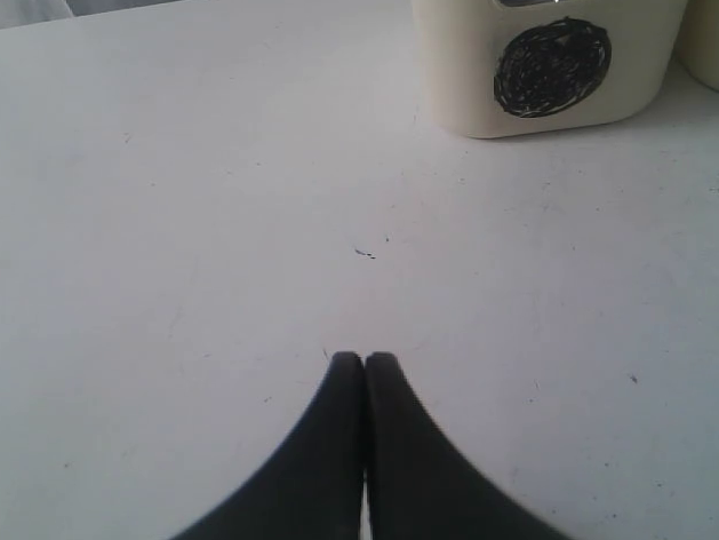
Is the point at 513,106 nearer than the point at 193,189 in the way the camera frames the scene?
Yes

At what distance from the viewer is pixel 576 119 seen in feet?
1.159

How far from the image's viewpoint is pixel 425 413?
9.1 cm

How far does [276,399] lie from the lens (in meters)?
0.263

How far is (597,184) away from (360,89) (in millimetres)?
204

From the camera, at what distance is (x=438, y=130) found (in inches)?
15.39

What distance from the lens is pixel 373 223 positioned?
0.336 meters

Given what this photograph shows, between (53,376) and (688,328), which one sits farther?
(53,376)

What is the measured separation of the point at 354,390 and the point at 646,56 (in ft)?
1.036

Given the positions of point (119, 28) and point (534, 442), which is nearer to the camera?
point (534, 442)

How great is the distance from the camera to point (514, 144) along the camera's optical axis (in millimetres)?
367

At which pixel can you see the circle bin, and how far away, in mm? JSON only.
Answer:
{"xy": [553, 68], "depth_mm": 324}

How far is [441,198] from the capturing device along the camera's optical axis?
1.124 feet

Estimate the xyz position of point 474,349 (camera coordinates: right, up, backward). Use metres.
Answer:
(0.054, -0.037, -0.266)

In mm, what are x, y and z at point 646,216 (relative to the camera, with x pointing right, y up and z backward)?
(156, 29, -308)

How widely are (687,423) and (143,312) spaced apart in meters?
0.266

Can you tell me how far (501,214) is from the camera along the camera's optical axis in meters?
0.326

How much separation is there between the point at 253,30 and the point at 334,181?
27.7cm
